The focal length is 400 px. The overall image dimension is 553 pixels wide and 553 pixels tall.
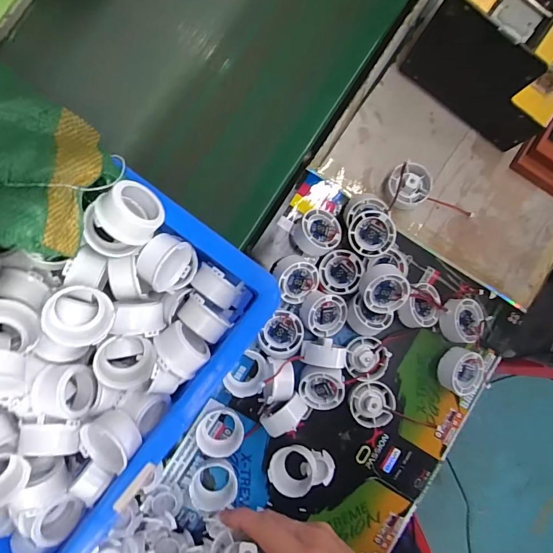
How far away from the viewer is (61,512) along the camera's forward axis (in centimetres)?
40.3

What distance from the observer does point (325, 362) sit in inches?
17.85

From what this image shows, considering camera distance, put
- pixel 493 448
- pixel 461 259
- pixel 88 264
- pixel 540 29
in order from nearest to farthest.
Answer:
pixel 88 264 < pixel 540 29 < pixel 461 259 < pixel 493 448

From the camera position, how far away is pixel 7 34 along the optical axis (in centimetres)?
52.3

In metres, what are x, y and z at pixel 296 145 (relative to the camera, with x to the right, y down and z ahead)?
(0.027, -0.172, 0.522)

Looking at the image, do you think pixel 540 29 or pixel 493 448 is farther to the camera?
pixel 493 448

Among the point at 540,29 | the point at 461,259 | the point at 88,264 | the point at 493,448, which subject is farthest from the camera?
the point at 493,448

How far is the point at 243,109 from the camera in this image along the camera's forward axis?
0.52 m

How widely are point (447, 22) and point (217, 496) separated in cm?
58.8

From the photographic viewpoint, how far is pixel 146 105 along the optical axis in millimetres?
528

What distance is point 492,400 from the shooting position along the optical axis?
1.08 metres

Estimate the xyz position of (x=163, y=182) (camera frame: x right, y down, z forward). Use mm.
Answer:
(-142, -119, 511)

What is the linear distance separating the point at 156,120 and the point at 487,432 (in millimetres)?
1221

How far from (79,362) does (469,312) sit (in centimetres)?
43.9

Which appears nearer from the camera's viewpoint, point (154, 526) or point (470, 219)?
point (154, 526)

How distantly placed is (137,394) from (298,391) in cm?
18.2

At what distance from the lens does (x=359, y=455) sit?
1.602 ft

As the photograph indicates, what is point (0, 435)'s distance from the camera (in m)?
0.36

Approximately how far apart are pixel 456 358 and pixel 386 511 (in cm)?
20.9

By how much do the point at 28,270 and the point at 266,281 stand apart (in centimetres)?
22.6

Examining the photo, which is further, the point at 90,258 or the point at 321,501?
the point at 321,501

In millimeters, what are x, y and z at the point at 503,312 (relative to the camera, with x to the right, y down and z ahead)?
(296, 47, 503)

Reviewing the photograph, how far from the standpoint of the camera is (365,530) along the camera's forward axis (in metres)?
0.48
